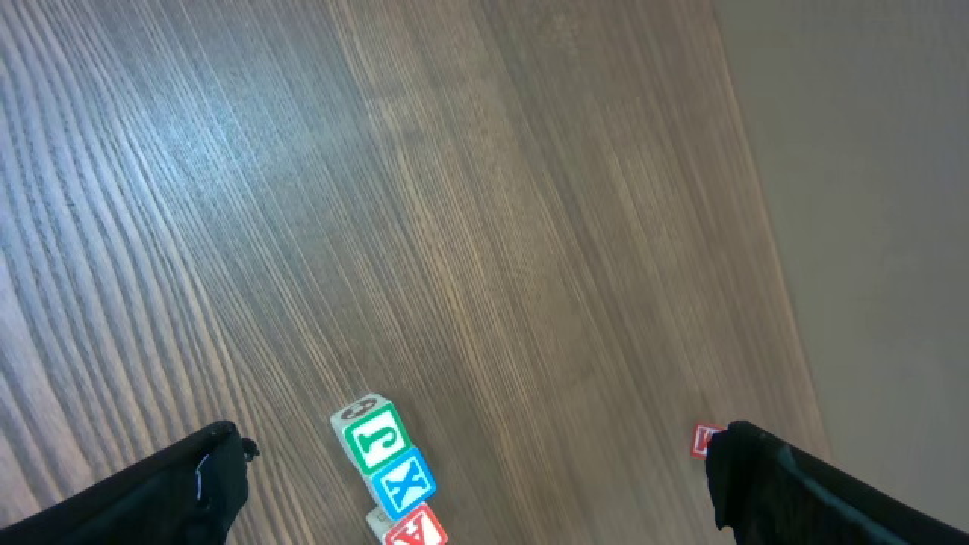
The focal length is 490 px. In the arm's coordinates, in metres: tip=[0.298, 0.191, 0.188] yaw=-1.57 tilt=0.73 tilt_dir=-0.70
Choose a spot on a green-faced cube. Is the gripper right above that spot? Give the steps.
Green-faced cube: at (368, 426)
Spot straight below the gripper: (300, 359)
Error right in the picture ~ 0.030 m
Error up in the picture ~ -0.034 m
Picture right, in the arm's axes = (cos(yaw), sin(yaw)) = (cos(-1.57), sin(-1.57)) = (0.001, -1.000)
Picture up, in the arm's axes = (-sin(yaw), cos(yaw)) = (1.000, 0.001)
Move = error right * picture right + error up * picture up = 0.030 * (0.001, -1.000) + (-0.034) * (1.000, 0.001) = (-0.034, -0.030) m
Target = tip + move = (0.298, 0.191) + (-0.034, -0.030) = (0.264, 0.161) m
Length of the move = sqrt((-0.034)**2 + (-0.030)**2) = 0.045 m
Lined up (within 0.02 m)? 0.045 >= 0.02, so no
